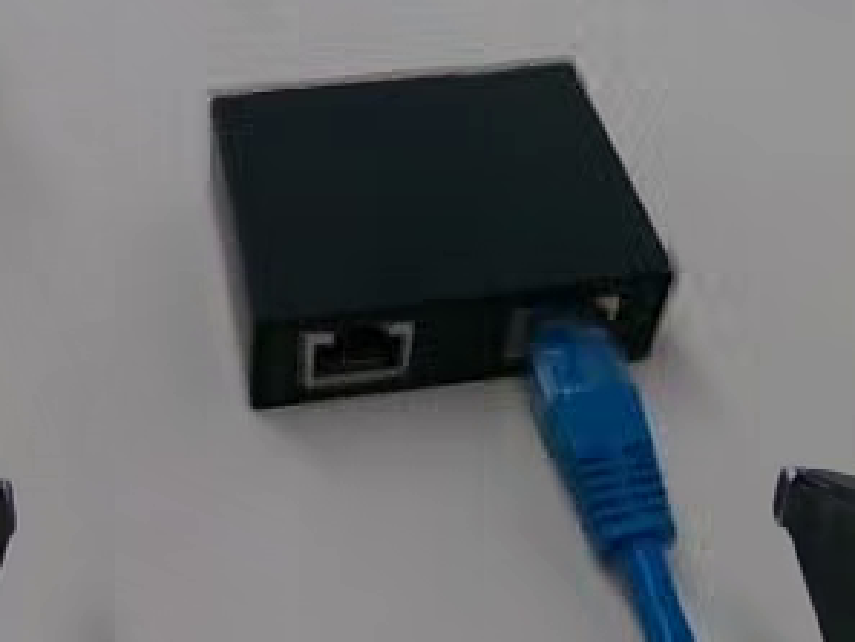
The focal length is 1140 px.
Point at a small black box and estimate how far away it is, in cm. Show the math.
Pixel: (404, 223)
Endpoints: (229, 253), (637, 198)
Span in pixels = √((637 − 229)² + (253 − 198)²) = 412 px
Real span ≈ 5.5 cm
Distance from the camera = focal length × real span / span in pixels = 1140 × 5.5 / 412 = 15.2 cm
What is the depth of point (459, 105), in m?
0.162
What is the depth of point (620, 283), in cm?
14.4
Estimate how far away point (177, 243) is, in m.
0.170
